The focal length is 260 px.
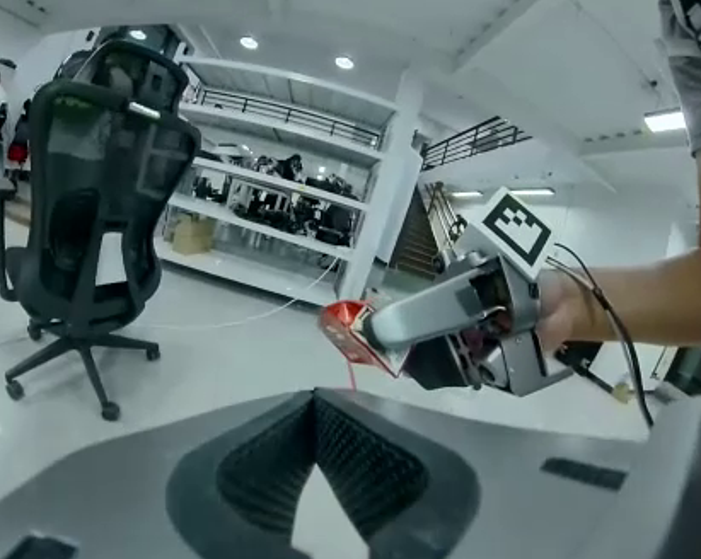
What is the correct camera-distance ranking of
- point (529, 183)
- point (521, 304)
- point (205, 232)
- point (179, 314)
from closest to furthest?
point (521, 304)
point (179, 314)
point (205, 232)
point (529, 183)

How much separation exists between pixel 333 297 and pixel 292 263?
828mm

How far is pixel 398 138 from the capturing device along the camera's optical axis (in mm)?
2226

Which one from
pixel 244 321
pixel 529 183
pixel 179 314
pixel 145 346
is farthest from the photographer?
pixel 529 183

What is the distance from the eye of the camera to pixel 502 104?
2.470m

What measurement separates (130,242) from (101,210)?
150 millimetres

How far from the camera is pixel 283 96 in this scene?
2.070 metres

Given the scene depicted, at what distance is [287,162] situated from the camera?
2033 mm

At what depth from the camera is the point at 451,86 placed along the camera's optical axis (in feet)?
7.807

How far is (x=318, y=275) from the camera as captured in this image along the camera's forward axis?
2.855 metres

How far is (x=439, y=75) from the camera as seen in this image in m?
2.324

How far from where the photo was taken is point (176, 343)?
47.27 inches

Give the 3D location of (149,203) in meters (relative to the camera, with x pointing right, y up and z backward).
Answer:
(-0.644, 0.242, -0.655)

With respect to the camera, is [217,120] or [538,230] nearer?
[538,230]

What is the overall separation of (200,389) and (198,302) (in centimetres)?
92.0

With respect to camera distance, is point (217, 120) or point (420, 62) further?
point (420, 62)

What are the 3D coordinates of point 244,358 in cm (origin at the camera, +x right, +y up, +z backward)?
(-58.4, -45.6, -133.9)

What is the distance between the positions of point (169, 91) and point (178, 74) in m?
0.055

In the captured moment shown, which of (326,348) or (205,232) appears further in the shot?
(205,232)

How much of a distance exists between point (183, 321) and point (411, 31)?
3386mm

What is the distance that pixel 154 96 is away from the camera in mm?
447

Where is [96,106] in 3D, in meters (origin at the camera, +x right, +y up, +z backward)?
(-0.585, 0.407, -0.348)

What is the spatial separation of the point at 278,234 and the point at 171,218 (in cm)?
144.8
